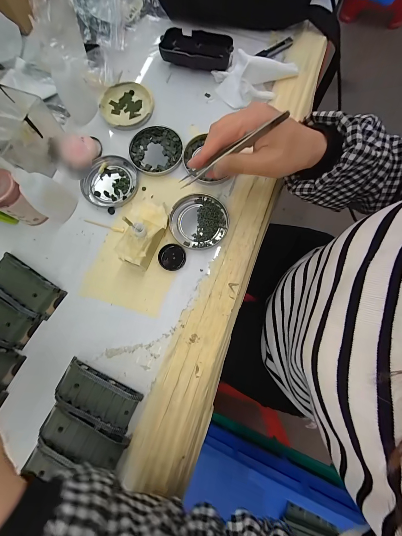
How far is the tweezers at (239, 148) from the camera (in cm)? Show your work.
Opposite edges: (182, 181), (289, 114)
True size across the view ≈ 13.1 cm
Size in pixels = √((289 − 182)² + (181 − 114)²) = 126 px
Focal length ≈ 220 px
Depth = focal length × true size ÷ size in pixels = 220 × 13.1 ÷ 126 = 22.9 cm
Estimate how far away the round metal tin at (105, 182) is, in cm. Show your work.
Opposite edges: (80, 182), (138, 182)
True size across the view ≈ 8.3 cm
Size in pixels = 138 − 80 = 58 px
Depth = focal length × true size ÷ size in pixels = 220 × 8.3 ÷ 58 = 31.5 cm
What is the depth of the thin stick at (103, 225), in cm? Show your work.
Opposite edges: (84, 220), (124, 231)
True size across the view ≈ 5.8 cm
Size in pixels = √((124 − 84)² + (231 − 220)²) = 41 px
Depth = focal length × true size ÷ size in pixels = 220 × 5.8 ÷ 41 = 31.1 cm
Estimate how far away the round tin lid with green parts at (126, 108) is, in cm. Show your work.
Opposite edges: (99, 105), (154, 105)
True size across the view ≈ 8.4 cm
Size in pixels = 154 − 99 = 55 px
Depth = focal length × true size ÷ size in pixels = 220 × 8.4 ÷ 55 = 33.6 cm
